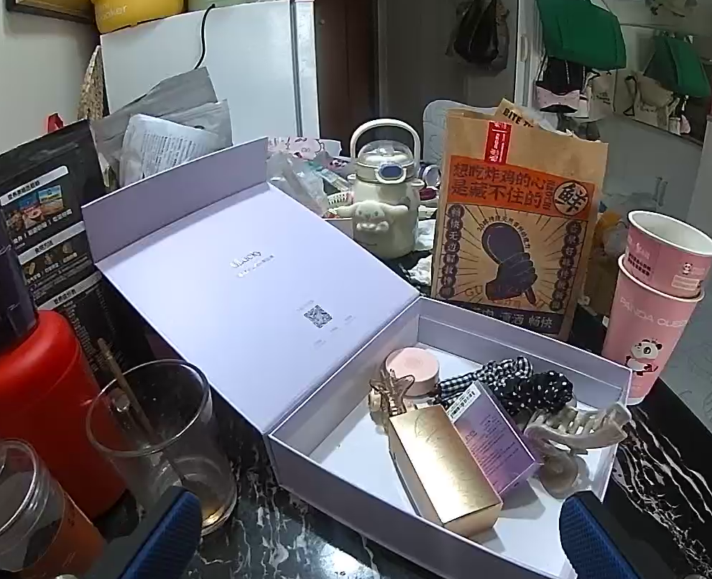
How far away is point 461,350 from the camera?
438 mm

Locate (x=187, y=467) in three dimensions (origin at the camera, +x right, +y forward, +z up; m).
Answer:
(-0.106, 0.242, -0.106)

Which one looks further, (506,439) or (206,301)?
(206,301)

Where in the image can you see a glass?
(164, 439)

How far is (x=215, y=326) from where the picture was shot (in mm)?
339

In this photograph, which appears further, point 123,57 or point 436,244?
point 123,57

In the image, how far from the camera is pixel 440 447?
0.967 ft

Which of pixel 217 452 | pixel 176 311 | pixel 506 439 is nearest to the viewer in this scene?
pixel 217 452

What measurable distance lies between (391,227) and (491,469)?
37.8 centimetres

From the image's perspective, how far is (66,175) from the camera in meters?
0.321

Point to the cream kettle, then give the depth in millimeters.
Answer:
(383,194), 585 millimeters

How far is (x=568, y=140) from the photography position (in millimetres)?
342

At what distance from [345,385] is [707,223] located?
172.4 centimetres

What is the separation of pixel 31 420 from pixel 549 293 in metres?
0.460

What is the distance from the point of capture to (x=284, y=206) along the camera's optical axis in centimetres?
47.5

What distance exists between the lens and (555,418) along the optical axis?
0.952 ft

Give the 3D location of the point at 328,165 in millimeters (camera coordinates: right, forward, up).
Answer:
(-58, 899, 261)

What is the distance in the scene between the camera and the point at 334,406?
0.355 meters

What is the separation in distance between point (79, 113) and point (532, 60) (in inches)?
73.74
